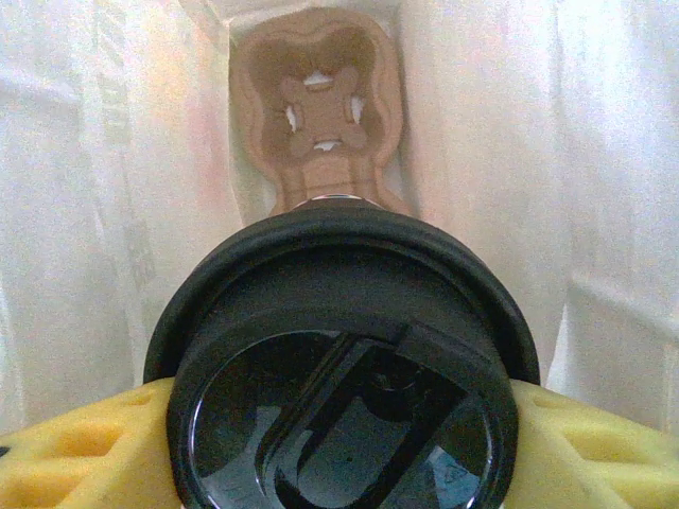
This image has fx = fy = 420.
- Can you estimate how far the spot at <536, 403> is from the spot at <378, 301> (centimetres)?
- Estimated: 4.0 cm.
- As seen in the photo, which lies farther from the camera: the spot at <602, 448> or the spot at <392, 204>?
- That's the spot at <392, 204>.
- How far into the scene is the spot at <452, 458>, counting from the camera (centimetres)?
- Roughly 7.9 cm from the viewpoint.
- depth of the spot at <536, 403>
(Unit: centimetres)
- Depth: 8.1 cm.
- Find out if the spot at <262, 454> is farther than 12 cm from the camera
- nope
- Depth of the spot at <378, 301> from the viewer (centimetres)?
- Somewhere near 7.1 cm.
